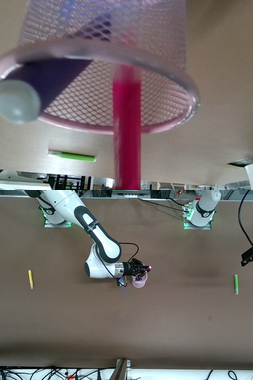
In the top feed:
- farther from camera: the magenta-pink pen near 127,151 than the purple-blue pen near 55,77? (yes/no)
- yes
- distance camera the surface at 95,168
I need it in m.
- ~0.939 m
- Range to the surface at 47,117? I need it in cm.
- ~14.6 cm
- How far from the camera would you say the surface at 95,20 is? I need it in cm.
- ~9.4 cm
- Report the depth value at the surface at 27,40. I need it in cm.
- ~10.7 cm
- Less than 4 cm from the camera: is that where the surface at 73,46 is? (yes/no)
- no
